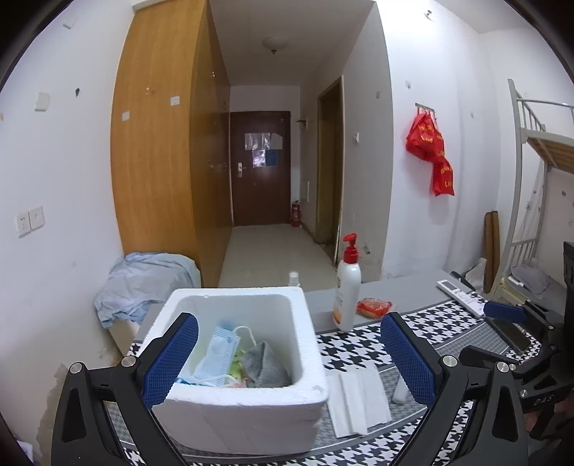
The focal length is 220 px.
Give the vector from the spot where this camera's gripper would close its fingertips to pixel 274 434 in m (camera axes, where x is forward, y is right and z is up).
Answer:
(0.026, -0.014, -0.143)

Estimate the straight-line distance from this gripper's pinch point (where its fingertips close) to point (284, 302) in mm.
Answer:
145

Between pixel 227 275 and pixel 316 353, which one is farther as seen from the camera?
pixel 227 275

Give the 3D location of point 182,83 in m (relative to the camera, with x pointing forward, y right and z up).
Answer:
(0.937, -0.642, 1.001)

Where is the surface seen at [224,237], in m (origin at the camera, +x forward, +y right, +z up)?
(2.626, -0.787, 0.144)

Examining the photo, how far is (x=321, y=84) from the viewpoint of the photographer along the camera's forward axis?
220.1 centimetres

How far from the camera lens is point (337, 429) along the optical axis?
22.2 centimetres

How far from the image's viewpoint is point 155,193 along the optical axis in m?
1.160

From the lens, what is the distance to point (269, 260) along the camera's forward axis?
8.395 ft

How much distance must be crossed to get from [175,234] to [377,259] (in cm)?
142.4

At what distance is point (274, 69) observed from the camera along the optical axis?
2.405 meters

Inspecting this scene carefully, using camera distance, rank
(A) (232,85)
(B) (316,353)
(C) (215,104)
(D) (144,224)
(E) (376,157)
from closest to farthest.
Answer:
(B) (316,353) < (D) (144,224) < (E) (376,157) < (C) (215,104) < (A) (232,85)

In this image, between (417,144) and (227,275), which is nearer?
(417,144)

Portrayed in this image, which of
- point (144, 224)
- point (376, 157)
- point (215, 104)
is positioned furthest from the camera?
point (215, 104)

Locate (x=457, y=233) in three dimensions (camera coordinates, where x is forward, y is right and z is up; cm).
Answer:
(154.0, 149.9, 14.0)

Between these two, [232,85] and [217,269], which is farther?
[232,85]

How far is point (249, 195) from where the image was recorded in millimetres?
3710

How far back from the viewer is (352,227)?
1955 millimetres

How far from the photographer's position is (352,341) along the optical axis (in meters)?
0.395

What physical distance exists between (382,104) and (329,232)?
194.8 cm

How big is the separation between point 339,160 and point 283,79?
1.994 m

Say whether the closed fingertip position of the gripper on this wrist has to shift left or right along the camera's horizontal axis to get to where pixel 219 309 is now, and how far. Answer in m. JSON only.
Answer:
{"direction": "left", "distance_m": 0.093}

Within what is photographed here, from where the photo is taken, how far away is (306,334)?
0.207 metres

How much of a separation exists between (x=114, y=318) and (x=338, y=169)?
241.4cm

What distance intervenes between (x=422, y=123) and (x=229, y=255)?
244.8 centimetres

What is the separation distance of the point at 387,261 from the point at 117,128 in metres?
2.094

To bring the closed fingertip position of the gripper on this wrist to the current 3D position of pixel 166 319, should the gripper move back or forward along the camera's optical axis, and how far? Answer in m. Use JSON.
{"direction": "forward", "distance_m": 0.089}
